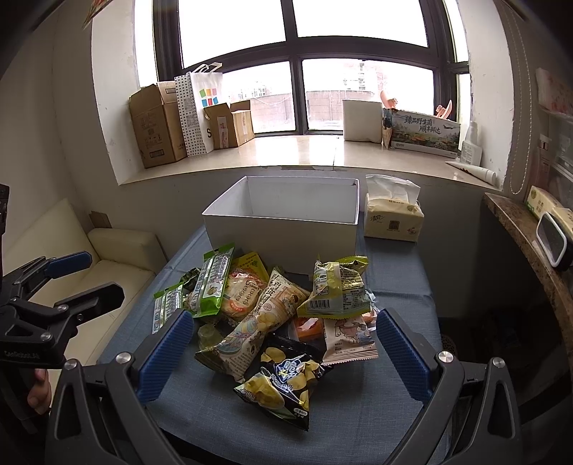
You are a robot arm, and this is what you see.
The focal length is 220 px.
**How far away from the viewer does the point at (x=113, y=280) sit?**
about 33.2 inches

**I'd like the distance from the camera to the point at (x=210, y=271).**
about 14.3 inches

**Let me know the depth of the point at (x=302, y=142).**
about 32.1 inches

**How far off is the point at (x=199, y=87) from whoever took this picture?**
about 28.3 inches

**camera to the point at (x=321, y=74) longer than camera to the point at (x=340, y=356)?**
yep

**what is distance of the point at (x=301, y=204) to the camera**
about 21.4 inches

